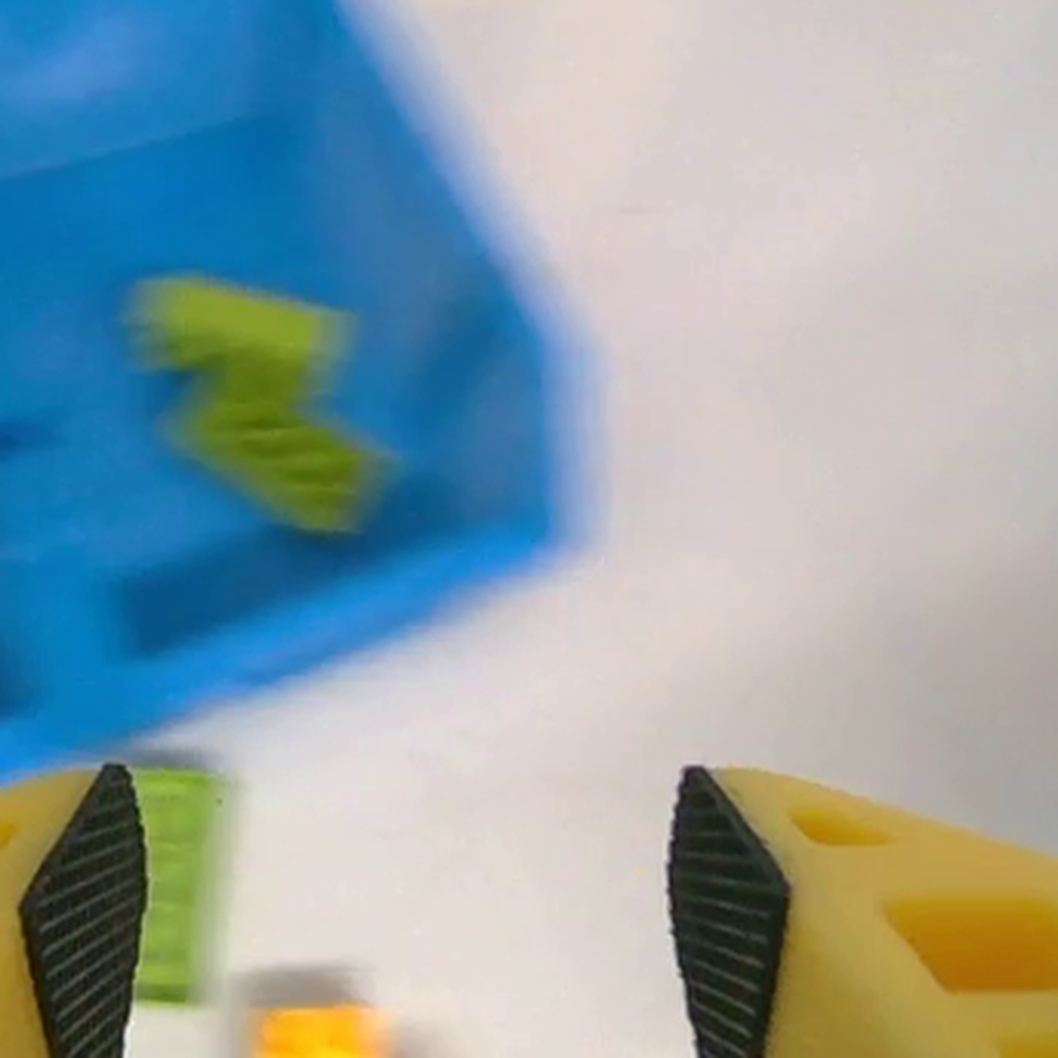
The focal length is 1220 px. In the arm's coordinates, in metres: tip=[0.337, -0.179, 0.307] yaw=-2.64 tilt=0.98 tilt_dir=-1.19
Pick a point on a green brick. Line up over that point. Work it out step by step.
Green brick: pixel (180, 803)
Where the gripper would land: (236, 1003)
Gap right in the picture ≈ -0.019 m
Gap up in the picture ≈ 0.054 m
Picture right, in the arm's axes = (cos(yaw), sin(yaw)) = (cos(-2.64), sin(-2.64)) = (-0.877, -0.481)
Picture up, in the arm's axes = (-sin(yaw), cos(yaw)) = (0.481, -0.877)
Move = gap right × picture right + gap up × picture up = -0.019 × (-0.877, -0.481) + 0.054 × (0.481, -0.877) = (0.043, -0.038) m
Goal = tip + move = (0.337, -0.179) + (0.043, -0.038) = (0.380, -0.217) m
Length of the move = √(0.043² + (-0.038)²) = 0.057 m
Lined up already (within 0.02 m)? 0.057 ≥ 0.02, so no
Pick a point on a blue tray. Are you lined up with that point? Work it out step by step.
Blue tray: pixel (1, 124)
Where the gripper would land: (236, 1003)
Gap right in the picture ≈ -0.102 m
Gap up in the picture ≈ 0.280 m
Picture right, in the arm's axes = (cos(yaw), sin(yaw)) = (cos(-2.64), sin(-2.64)) = (-0.877, -0.481)
Picture up, in the arm's axes = (-sin(yaw), cos(yaw)) = (0.481, -0.877)
Move = gap right × picture right + gap up × picture up = -0.102 × (-0.877, -0.481) + 0.280 × (0.481, -0.877) = (0.224, -0.196) m
Goal = tip + move = (0.337, -0.179) + (0.224, -0.196) = (0.561, -0.375) m
Length of the move = √(0.224² + (-0.196)²) = 0.298 m
Lined up (within 0.02 m)? 0.298 ≥ 0.02, so no
